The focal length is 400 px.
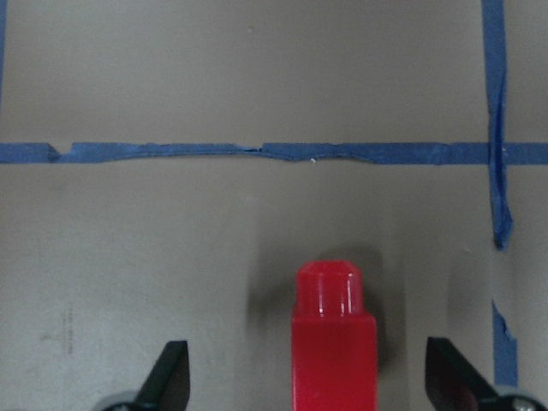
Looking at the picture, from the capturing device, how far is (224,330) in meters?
0.18

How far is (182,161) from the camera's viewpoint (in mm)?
182

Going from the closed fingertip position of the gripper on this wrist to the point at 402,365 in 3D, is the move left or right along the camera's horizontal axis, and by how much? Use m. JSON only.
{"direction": "right", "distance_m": 0.043}

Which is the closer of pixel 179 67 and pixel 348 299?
pixel 348 299

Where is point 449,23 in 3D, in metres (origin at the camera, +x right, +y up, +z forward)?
(0.078, 0.082, 0.179)

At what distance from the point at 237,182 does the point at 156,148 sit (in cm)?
4.1

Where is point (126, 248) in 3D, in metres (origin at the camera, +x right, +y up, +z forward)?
(-0.068, -0.020, 0.181)

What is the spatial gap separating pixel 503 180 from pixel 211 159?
129 millimetres

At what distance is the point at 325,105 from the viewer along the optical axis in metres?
0.18

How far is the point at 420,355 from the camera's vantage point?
0.567 feet

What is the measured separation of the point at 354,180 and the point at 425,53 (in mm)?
65

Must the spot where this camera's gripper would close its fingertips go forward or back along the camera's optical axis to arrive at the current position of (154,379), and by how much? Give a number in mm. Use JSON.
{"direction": "back", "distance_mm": 42}

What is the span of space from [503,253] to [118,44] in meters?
0.20

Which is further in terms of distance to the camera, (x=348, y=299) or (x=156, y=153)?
(x=156, y=153)

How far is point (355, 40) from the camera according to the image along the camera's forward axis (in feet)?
0.59

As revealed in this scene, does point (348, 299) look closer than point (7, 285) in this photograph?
Yes

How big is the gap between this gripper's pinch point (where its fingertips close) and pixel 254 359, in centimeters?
2.8

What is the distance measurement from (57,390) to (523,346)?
0.679 feet

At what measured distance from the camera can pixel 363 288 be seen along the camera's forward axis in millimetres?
175

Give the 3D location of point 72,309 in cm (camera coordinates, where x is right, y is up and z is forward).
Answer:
(-9.2, -4.7, 18.1)

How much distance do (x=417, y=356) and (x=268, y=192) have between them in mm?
97

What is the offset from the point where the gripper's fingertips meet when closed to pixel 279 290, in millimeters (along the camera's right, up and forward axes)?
(-10, 20, 17)

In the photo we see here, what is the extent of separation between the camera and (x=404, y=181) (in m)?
0.18

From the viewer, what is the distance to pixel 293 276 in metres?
0.18

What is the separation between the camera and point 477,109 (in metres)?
0.18
